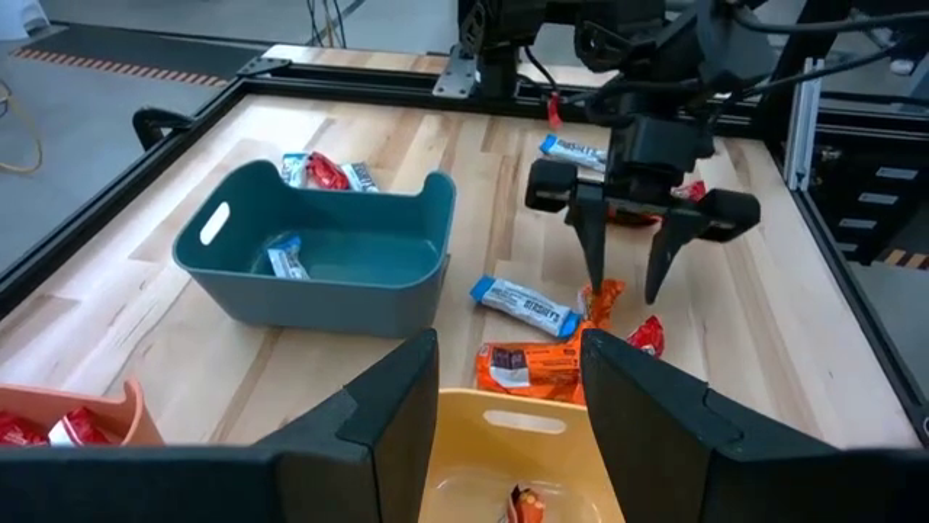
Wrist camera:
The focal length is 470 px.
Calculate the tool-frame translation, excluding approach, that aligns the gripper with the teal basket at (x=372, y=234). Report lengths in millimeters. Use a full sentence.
The gripper should go 105 mm to the left and 72 mm down.
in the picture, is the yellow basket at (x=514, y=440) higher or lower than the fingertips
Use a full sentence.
The yellow basket at (x=514, y=440) is lower in the picture.
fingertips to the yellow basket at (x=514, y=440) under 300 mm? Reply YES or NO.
YES
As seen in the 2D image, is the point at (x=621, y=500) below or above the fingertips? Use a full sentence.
In the 2D image, the point at (x=621, y=500) is below the fingertips.
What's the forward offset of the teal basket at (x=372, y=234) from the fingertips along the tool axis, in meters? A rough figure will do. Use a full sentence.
Measured along the approach axis, the fingertips are short of the teal basket at (x=372, y=234) by 0.34 m.
